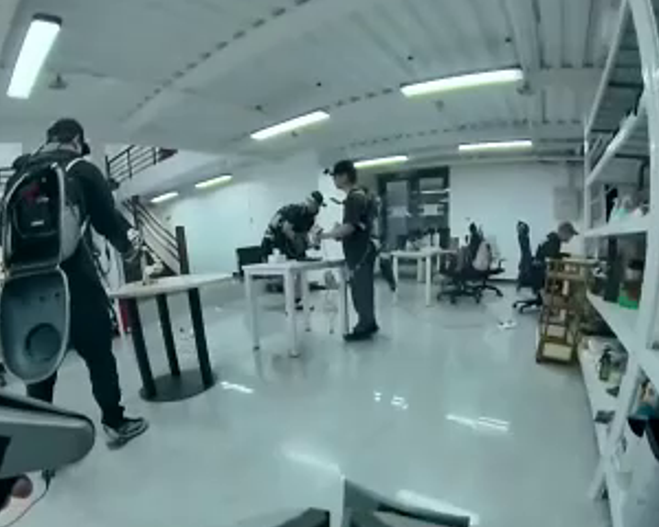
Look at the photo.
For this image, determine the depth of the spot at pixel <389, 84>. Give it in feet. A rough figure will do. 14
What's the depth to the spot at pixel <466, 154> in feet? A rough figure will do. 17
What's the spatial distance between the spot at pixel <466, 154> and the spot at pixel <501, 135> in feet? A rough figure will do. 2
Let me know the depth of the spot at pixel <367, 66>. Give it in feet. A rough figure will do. 12
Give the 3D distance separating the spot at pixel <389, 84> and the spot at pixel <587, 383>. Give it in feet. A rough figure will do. 13
